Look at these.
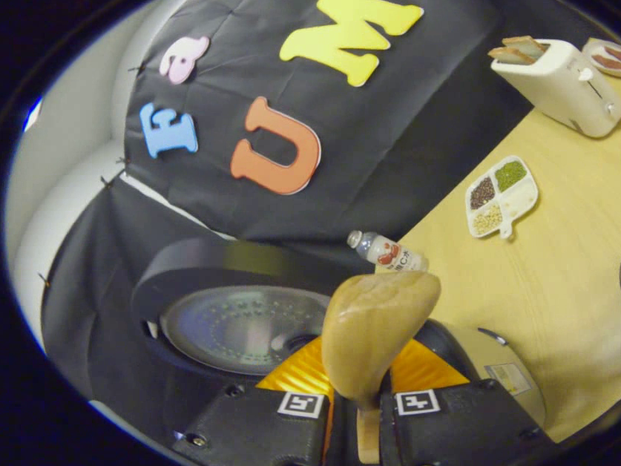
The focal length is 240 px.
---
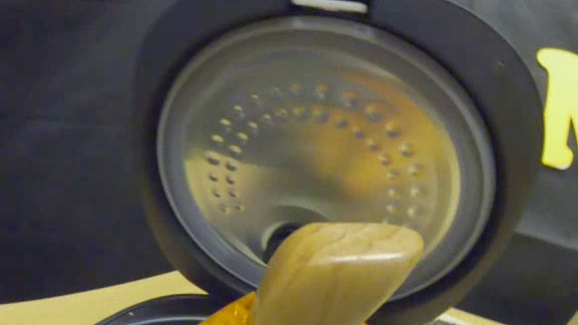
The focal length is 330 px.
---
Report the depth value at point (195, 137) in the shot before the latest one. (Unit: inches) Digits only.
28.9
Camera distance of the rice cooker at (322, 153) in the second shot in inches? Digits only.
5.5
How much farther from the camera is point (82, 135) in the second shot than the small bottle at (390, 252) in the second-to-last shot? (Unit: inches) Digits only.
10.8
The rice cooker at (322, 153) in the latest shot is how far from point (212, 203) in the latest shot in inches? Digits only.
2.5
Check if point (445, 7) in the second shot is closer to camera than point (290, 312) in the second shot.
no
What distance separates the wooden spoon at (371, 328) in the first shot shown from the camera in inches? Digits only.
2.6
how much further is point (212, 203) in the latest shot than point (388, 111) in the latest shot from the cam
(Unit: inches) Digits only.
1.4
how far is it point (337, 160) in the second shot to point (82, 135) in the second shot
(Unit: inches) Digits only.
32.4
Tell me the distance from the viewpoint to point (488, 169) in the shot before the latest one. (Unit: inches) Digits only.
16.4
